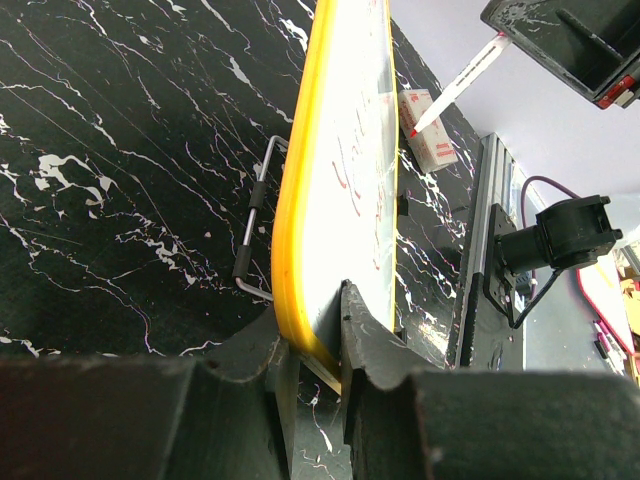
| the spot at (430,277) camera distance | 462 mm |
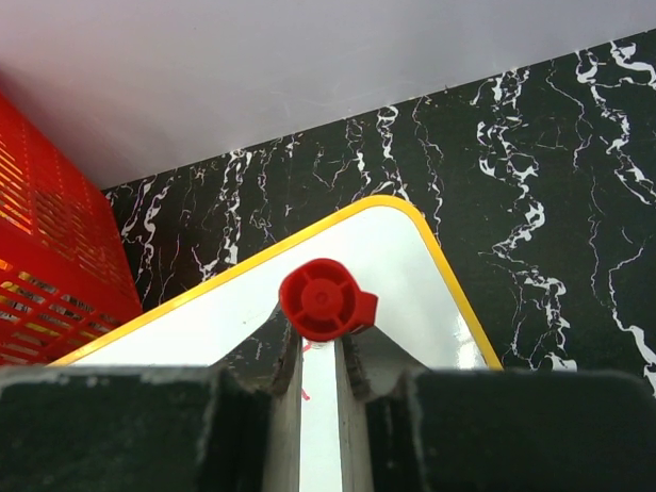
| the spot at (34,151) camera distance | 472 mm |
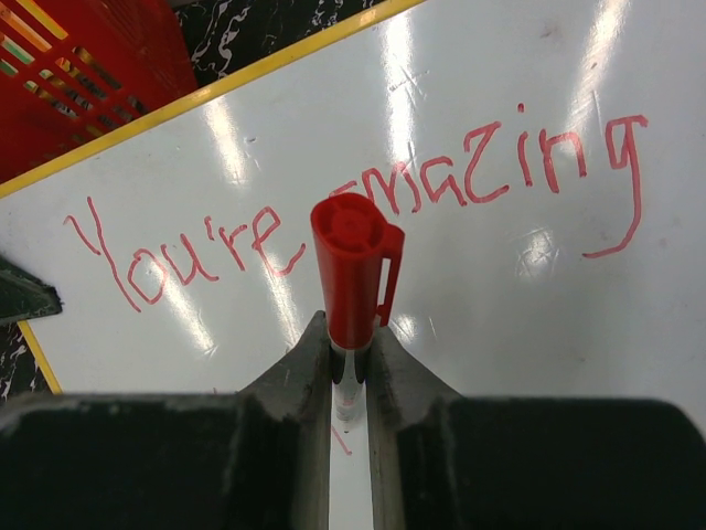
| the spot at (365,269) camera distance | 72 mm |
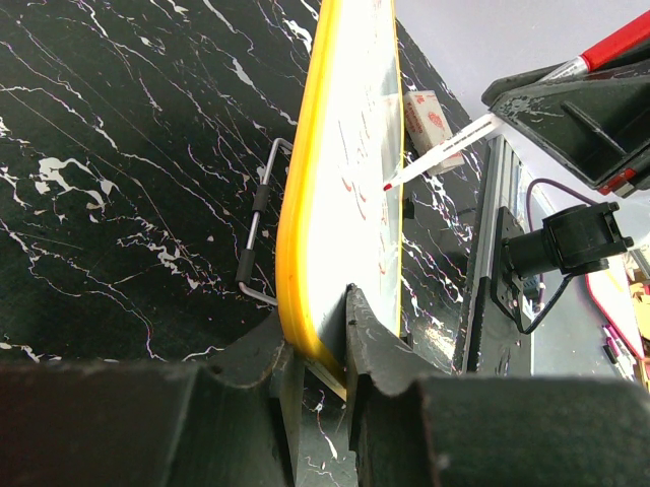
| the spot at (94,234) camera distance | 232 mm |
